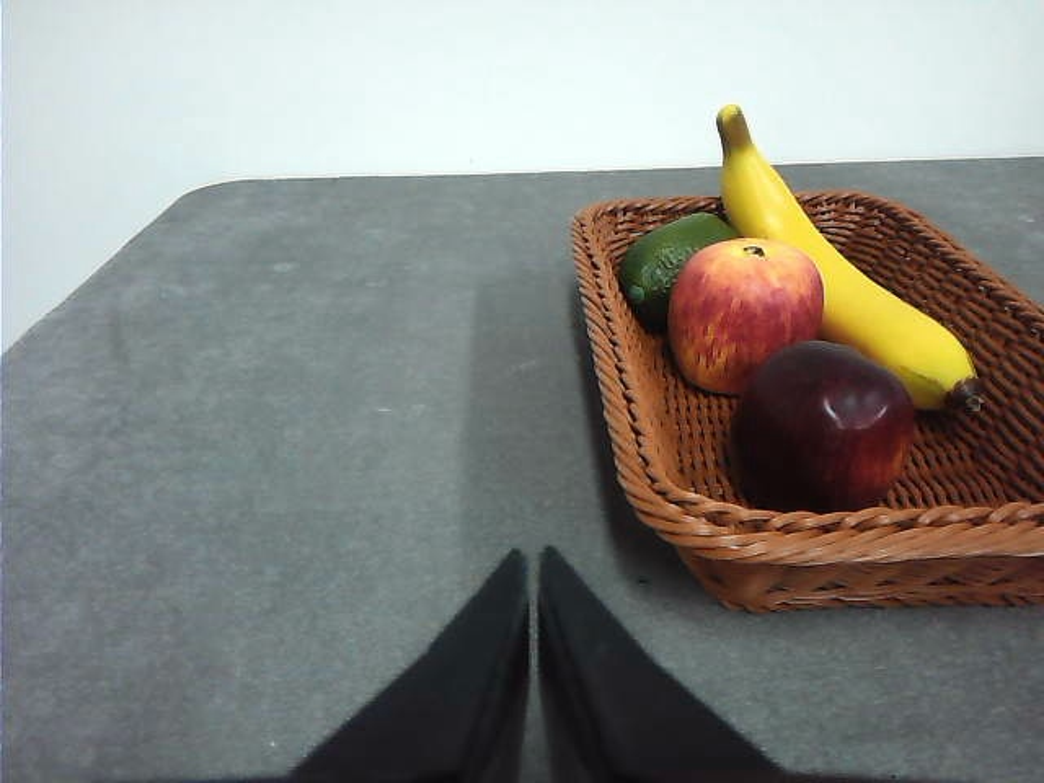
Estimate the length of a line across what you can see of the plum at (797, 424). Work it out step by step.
Physical span ~ 6.5 cm
Opposite edges: (731, 422), (912, 430)
Span in pixels = sqrt((912 - 731)**2 + (430 - 422)**2) = 181 px
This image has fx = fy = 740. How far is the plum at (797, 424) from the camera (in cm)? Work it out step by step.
Depth = focal length * physical span / span in pixels = 740 * 6.5 / 181 = 26.6 cm
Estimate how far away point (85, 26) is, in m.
0.61
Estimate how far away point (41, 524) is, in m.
0.30
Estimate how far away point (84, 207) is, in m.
0.70
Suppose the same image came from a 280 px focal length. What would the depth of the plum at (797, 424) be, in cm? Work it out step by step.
Depth = focal length * physical span / span in pixels = 280 * 6.5 / 181 = 10.1 cm
